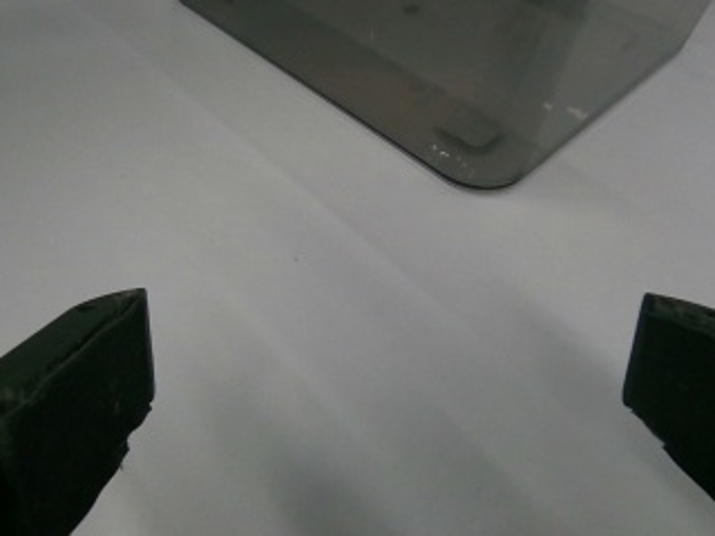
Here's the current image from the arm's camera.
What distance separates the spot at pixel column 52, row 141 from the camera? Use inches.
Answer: 7.7 inches
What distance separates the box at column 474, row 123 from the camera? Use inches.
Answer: 7.9 inches
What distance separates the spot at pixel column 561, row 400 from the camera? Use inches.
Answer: 5.4 inches
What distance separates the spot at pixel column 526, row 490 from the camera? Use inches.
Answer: 4.8 inches
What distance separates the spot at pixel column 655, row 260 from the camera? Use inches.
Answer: 6.5 inches
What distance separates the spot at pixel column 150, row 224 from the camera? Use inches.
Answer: 6.7 inches
